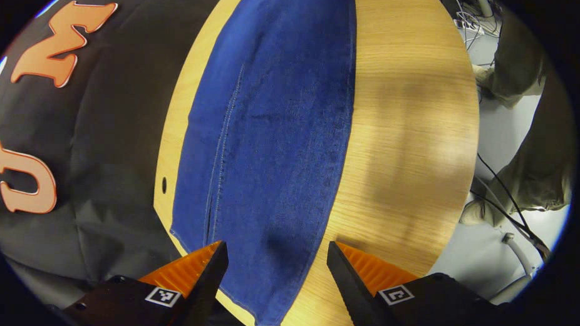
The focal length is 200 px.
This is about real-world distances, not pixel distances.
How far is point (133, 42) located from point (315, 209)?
0.86 m

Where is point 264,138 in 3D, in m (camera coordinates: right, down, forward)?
(-0.033, -0.036, 0.256)

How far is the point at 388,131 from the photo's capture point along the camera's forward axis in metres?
0.16

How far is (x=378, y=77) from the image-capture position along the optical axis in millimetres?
165

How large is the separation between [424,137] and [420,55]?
0.304 feet

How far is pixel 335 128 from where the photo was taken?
0.19m

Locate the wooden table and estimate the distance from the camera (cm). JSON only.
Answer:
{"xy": [413, 121], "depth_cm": 14.3}

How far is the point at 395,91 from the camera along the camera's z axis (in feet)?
0.50

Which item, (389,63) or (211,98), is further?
(211,98)

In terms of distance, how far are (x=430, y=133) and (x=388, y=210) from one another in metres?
0.08

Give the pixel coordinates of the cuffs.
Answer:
(269, 323)

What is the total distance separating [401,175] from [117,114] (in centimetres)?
81.5

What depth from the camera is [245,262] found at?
25.6 cm

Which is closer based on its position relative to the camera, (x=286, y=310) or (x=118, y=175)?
(x=286, y=310)

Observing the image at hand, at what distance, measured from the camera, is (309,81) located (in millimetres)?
217

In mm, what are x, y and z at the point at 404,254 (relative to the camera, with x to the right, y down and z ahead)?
(100, 88, 133)

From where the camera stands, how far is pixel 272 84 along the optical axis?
0.26m

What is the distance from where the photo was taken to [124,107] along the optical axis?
51.6 cm

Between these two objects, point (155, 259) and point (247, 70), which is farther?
point (155, 259)
